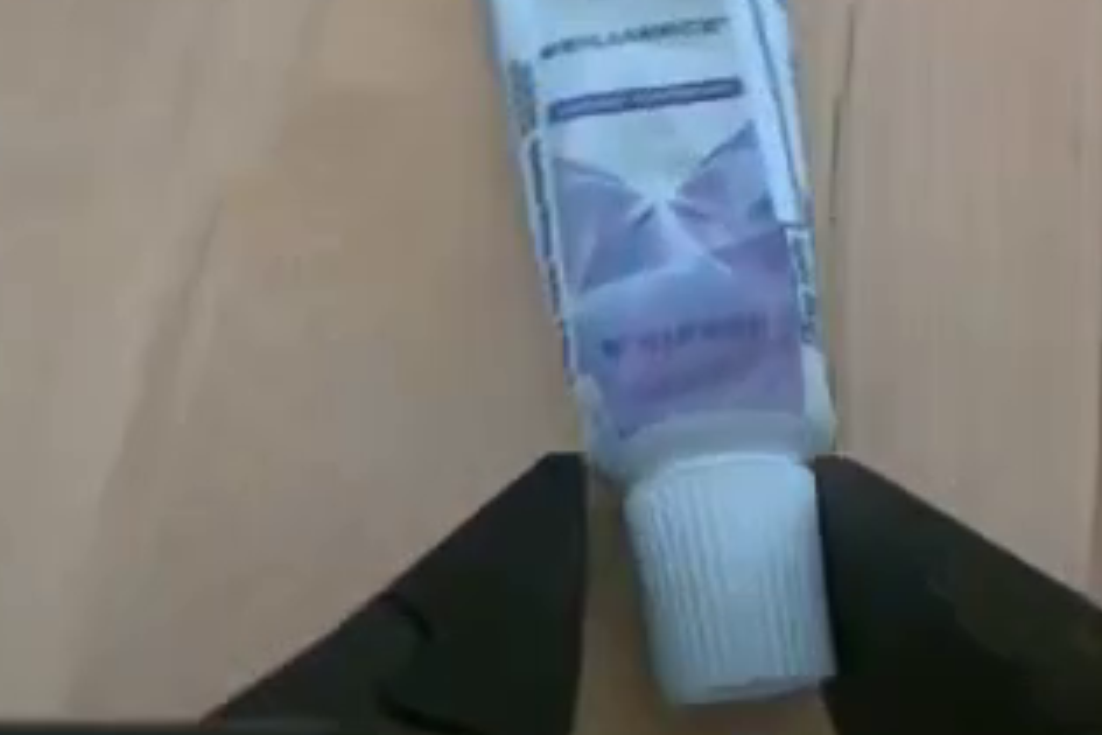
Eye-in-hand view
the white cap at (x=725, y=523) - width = 1.5 centimeters.
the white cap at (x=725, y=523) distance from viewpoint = 9.2 centimeters.
